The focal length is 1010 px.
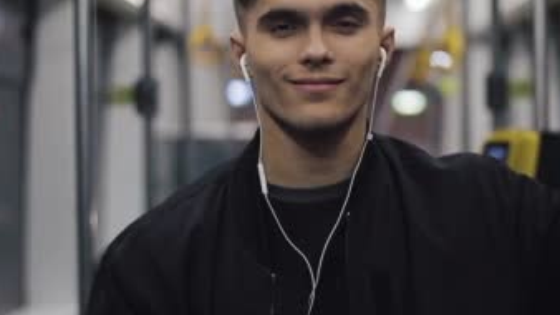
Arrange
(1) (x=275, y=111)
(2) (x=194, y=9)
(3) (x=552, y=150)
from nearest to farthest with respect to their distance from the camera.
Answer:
1. (1) (x=275, y=111)
2. (3) (x=552, y=150)
3. (2) (x=194, y=9)

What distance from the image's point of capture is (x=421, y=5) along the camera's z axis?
7866 mm

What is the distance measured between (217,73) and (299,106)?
906 centimetres

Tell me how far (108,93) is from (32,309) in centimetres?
179

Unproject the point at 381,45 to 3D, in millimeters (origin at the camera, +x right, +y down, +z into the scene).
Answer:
(153, -168, 1506)

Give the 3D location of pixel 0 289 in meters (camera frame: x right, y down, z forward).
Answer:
(-1.76, 0.83, 6.49)

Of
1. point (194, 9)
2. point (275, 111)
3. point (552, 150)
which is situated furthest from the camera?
point (194, 9)

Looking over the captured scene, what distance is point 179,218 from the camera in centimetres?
154

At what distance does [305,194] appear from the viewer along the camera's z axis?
1.49 metres

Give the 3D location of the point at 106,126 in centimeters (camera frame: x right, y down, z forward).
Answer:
(-133, -24, 785)

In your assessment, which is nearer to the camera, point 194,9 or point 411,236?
point 411,236

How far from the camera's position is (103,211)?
795 centimetres

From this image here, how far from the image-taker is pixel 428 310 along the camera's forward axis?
56.2 inches

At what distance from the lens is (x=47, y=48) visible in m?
6.49

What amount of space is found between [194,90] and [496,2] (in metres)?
6.72

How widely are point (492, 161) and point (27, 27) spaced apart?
5.25 meters

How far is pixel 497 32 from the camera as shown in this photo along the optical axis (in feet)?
10.0

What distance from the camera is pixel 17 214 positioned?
659 centimetres

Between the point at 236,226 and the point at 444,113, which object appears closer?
the point at 236,226

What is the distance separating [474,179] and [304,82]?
1.06ft

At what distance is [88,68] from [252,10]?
1407mm

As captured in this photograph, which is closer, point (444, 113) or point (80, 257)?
point (80, 257)

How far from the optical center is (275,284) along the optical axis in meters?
1.44
